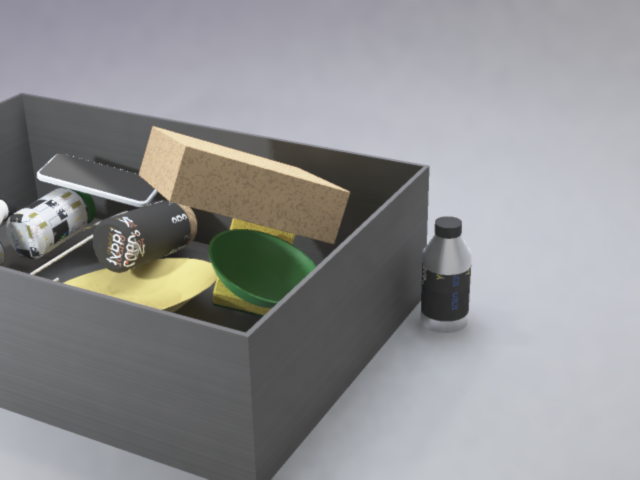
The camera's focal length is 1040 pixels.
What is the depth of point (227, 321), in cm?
120.6
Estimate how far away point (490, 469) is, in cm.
97.0
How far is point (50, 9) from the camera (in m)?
2.49
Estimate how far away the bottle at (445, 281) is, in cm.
119.2
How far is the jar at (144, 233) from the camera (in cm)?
125.2
